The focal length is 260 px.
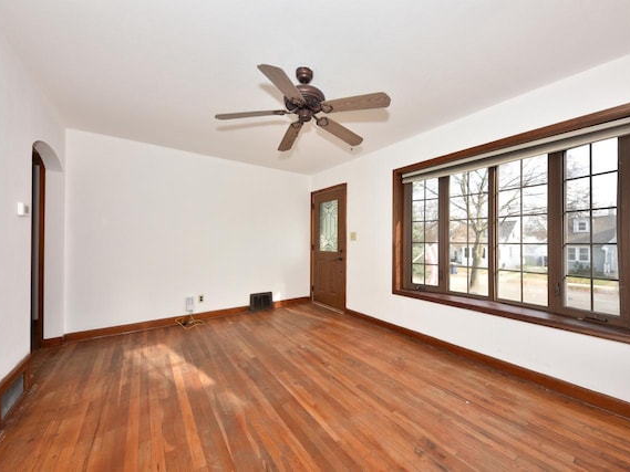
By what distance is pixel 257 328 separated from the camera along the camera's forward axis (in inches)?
143

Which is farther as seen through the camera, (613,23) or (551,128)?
(551,128)

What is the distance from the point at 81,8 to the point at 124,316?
3.29 m

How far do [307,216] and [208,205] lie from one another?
1852 millimetres

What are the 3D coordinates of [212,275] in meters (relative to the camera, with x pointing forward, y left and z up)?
(4.14, 1.61, -0.63)

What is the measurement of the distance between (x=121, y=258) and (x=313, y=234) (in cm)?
305

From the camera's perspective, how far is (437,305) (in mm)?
2972

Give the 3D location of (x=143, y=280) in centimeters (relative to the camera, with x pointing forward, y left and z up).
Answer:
(364, 233, -61)

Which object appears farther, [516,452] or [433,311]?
[433,311]

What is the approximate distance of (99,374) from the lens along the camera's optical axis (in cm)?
247

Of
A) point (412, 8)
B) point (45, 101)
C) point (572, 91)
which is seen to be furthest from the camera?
point (45, 101)

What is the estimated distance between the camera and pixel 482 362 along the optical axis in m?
2.55

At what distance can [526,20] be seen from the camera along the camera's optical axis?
59.5 inches

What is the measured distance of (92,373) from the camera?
2.49m

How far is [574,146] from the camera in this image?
2.06m

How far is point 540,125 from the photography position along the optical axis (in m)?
2.18

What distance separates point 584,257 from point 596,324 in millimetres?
553

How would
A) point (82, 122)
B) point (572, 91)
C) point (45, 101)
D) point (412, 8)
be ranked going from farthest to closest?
point (82, 122) > point (45, 101) > point (572, 91) > point (412, 8)

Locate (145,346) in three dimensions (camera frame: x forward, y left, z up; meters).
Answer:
(3.08, 1.95, -1.28)

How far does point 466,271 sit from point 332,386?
199cm

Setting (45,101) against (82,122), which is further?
(82,122)

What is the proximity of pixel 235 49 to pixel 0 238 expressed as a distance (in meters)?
2.03

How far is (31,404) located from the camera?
6.63ft
